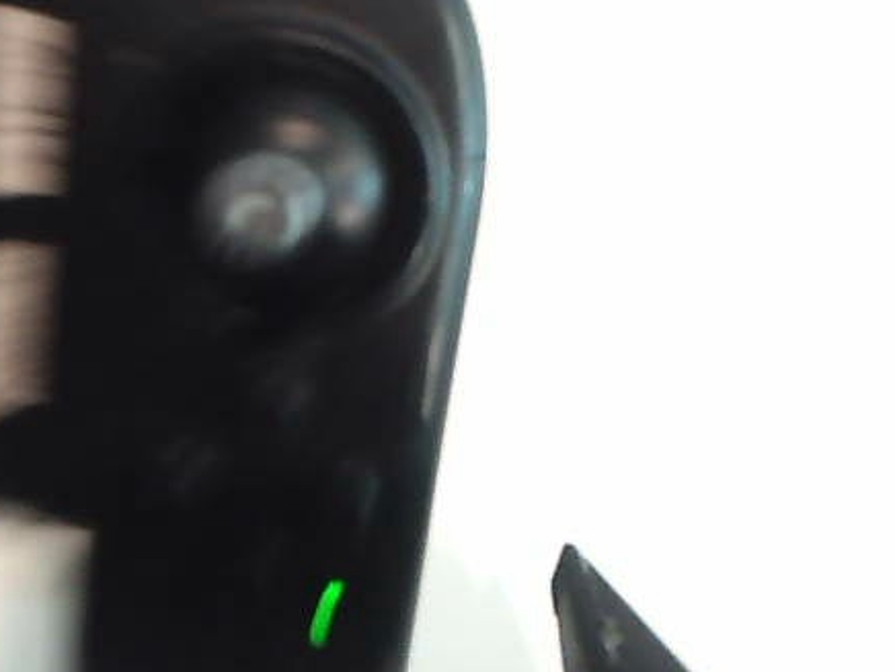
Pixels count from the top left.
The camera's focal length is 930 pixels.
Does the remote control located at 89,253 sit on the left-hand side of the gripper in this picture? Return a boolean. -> true
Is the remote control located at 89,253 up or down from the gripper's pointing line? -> up
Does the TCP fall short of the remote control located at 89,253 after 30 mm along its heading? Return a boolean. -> false
